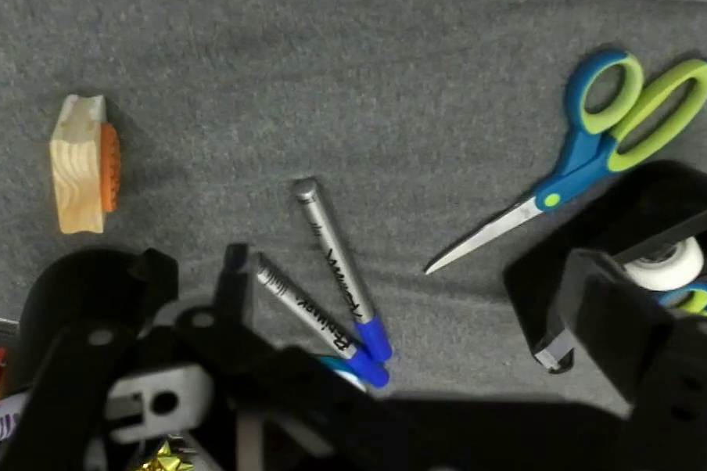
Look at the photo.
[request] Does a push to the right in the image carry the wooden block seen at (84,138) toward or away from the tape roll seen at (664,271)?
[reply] Toward.
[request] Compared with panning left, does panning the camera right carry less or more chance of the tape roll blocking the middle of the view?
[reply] More.
